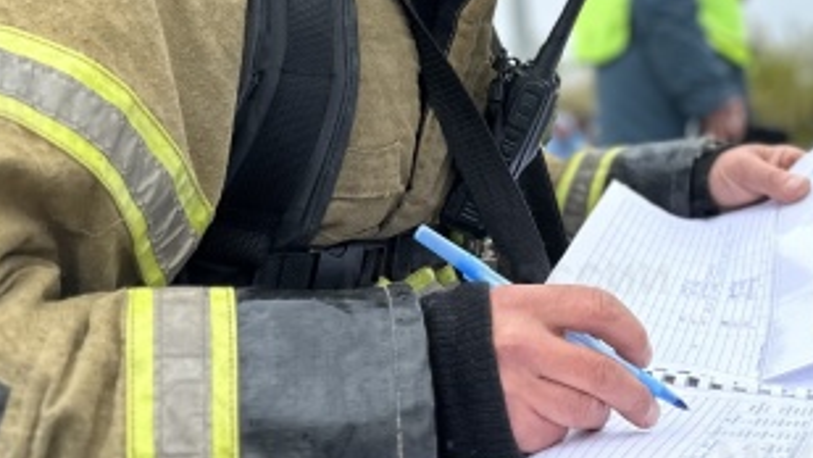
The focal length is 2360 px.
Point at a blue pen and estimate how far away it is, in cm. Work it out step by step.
Pixel: (498, 280)
Edge pixels: (414, 230), (688, 406)
Apparent size = sqrt((688 - 414)^2 + (406 - 230)^2) = 326 px
Real size ≈ 16.4 cm
Distance from the camera = focal length * real size / apparent size = 2360 * 16.4 / 326 = 118.7 cm
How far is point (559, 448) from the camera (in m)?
1.09
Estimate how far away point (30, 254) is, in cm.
101.7
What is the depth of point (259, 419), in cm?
101.1
